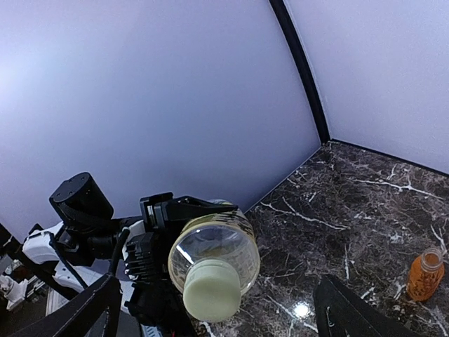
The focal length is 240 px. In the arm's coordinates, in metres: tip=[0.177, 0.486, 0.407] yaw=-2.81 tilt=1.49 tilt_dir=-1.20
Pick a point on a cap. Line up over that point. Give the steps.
Cap: at (211, 294)
Going straight down, the gripper lands at: (237, 309)
Gap right in the picture ≈ -0.009 m
Gap up in the picture ≈ 0.006 m
Picture right, in the arm's axes = (cos(yaw), sin(yaw)) = (cos(-2.81), sin(-2.81)) = (-0.946, -0.326)
Picture up, in the arm's axes = (-sin(yaw), cos(yaw)) = (0.326, -0.946)
Move = gap right × picture right + gap up × picture up = -0.009 × (-0.946, -0.326) + 0.006 × (0.326, -0.946) = (0.010, -0.003) m
New position = tip + move = (0.177, 0.486) + (0.010, -0.003) = (0.187, 0.483) m
Distance to move = √(0.010² + (-0.003)²) = 0.010 m
Already lined up (within 0.02 m)? 0.010 < 0.02, so yes
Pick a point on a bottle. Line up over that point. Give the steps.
Bottle: at (214, 260)
Going straight down, the gripper lands at: (237, 309)
Gap right in the picture ≈ -0.008 m
Gap up in the picture ≈ 0.027 m
Picture right, in the arm's axes = (cos(yaw), sin(yaw)) = (cos(-2.81), sin(-2.81)) = (-0.946, -0.326)
Picture up, in the arm's axes = (-sin(yaw), cos(yaw)) = (0.326, -0.946)
Move = gap right × picture right + gap up × picture up = -0.008 × (-0.946, -0.326) + 0.027 × (0.326, -0.946) = (0.016, -0.023) m
New position = tip + move = (0.177, 0.486) + (0.016, -0.023) = (0.193, 0.463) m
Distance to move = √(0.016² + (-0.023)²) = 0.028 m
Already lined up (within 0.02 m)? 0.028 ≥ 0.02, so no
